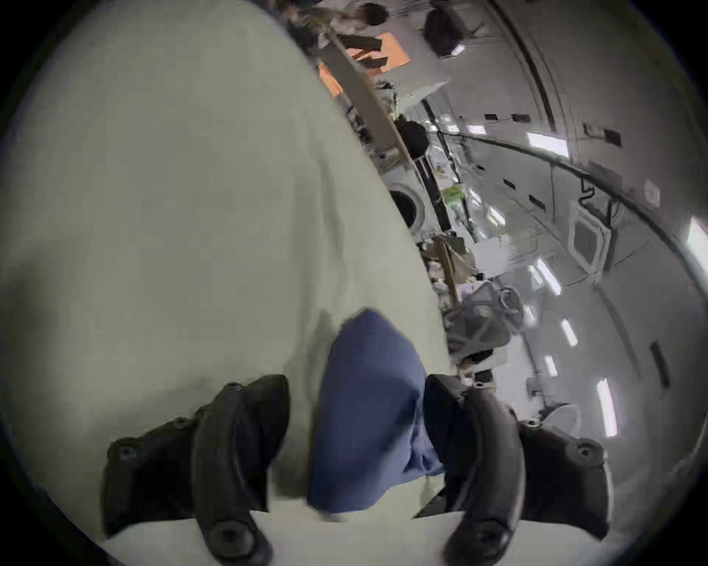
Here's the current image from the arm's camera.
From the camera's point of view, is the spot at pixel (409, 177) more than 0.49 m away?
yes
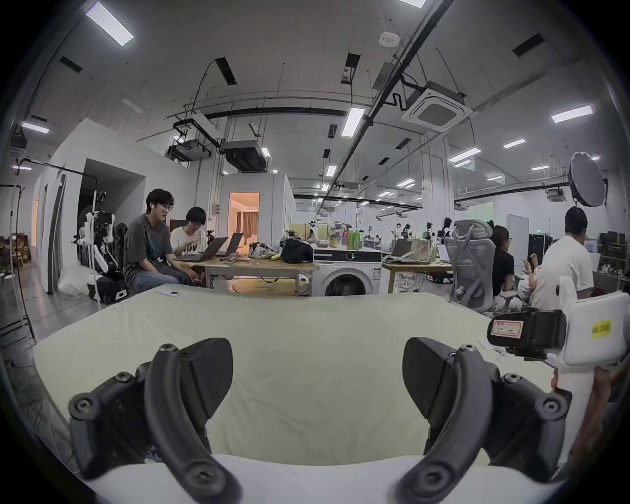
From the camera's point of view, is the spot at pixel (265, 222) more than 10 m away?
no
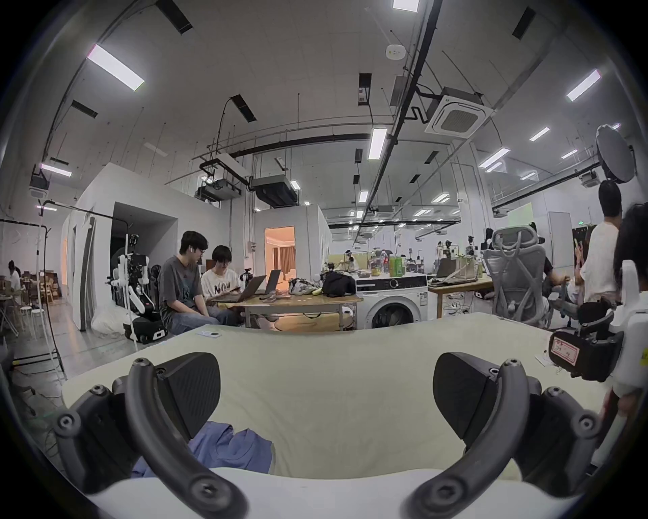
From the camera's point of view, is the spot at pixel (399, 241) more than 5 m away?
yes
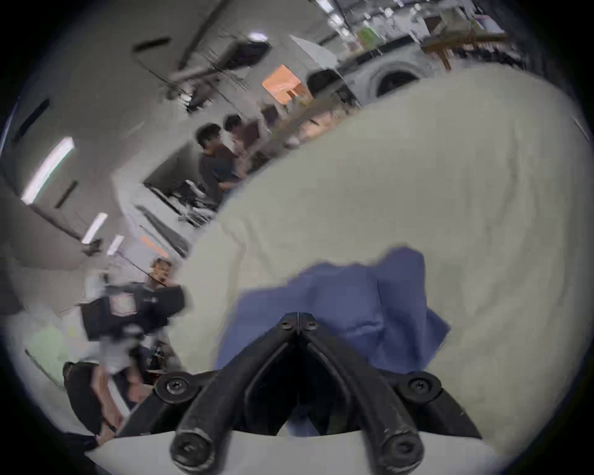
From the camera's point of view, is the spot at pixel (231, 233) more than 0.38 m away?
yes
